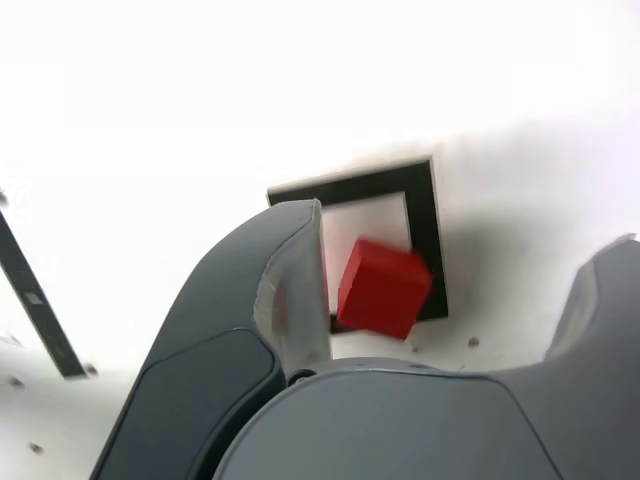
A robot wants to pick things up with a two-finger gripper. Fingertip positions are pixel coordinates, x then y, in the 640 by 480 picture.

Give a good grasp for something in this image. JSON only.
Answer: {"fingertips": [[304, 276], [445, 299]]}

